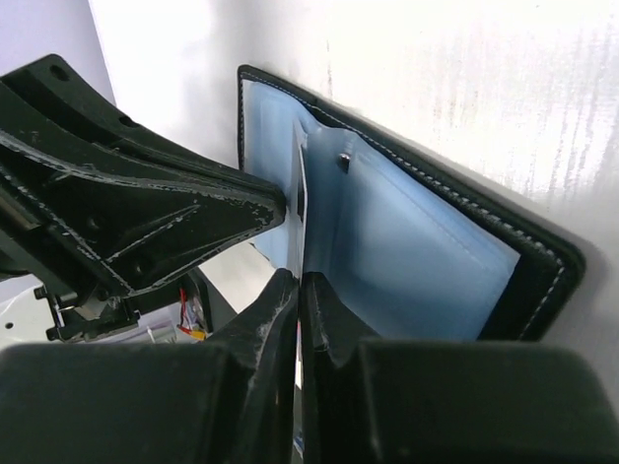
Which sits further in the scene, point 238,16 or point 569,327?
point 238,16

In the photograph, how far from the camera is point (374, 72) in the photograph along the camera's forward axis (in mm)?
119

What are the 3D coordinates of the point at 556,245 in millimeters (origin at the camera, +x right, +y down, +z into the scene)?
(54, 3, 84)

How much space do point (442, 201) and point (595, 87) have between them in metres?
0.041

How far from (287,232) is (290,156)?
4.0cm

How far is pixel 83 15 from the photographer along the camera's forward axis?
593mm

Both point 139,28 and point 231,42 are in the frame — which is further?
point 139,28

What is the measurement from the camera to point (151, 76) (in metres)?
0.358

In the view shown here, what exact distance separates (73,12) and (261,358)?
725 millimetres

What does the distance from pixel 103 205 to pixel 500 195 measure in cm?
15.5

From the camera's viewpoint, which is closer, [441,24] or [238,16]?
[441,24]

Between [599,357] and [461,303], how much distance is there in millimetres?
32

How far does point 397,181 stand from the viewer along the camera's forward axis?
115 millimetres

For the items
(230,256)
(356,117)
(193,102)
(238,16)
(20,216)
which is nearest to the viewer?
(356,117)

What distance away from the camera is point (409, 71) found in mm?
108

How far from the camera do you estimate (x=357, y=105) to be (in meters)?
0.130

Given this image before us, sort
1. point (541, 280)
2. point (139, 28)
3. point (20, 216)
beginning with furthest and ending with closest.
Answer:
point (139, 28), point (20, 216), point (541, 280)

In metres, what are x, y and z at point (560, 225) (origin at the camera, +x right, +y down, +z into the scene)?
(0.055, -0.002, 0.084)

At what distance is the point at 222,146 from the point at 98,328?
295 millimetres

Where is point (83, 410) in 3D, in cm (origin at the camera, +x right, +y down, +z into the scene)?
(-1.7, 1.4, 2.9)

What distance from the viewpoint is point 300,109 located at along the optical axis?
0.148 metres

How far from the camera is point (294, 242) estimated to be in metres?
0.175

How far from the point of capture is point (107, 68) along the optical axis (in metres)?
0.580
